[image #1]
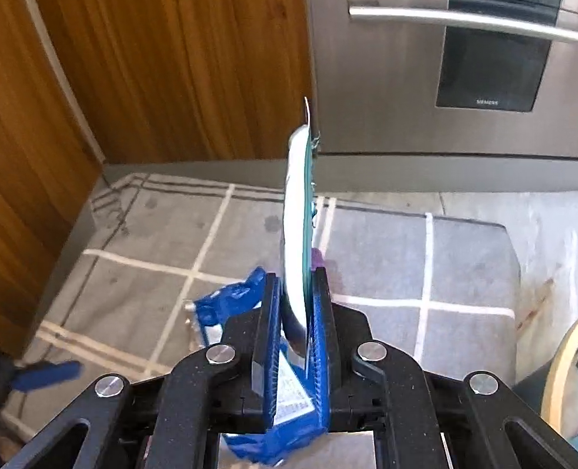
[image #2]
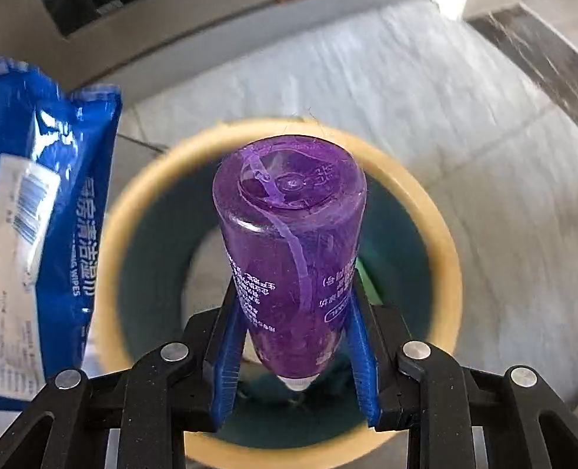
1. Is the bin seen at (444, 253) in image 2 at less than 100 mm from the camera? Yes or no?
no
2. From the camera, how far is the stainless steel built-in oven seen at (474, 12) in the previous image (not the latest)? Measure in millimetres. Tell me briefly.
It's roughly 397 mm from the lens.
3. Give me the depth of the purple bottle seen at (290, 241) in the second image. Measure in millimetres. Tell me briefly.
Its depth is about 70 mm.
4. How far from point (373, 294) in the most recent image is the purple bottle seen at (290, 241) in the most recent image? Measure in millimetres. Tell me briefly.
~312 mm
